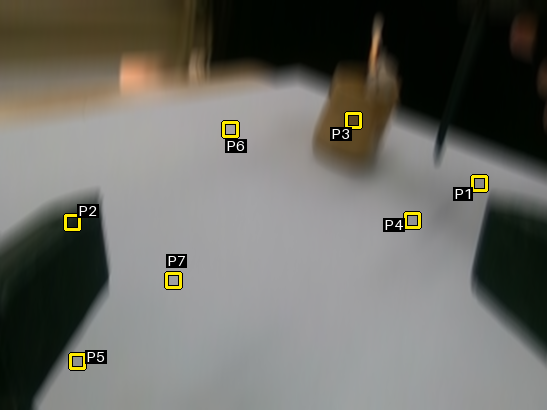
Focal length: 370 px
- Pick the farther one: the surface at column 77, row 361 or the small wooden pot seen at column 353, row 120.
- the small wooden pot seen at column 353, row 120
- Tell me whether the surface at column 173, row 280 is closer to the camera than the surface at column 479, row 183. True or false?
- true
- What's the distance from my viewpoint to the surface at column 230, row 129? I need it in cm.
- 40.9 cm
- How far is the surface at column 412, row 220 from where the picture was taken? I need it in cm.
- 33.1 cm
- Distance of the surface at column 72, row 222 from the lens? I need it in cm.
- 7.6 cm
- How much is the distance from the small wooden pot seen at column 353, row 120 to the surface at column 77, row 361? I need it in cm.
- 31.0 cm
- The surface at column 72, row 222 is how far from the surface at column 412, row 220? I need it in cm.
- 30.3 cm
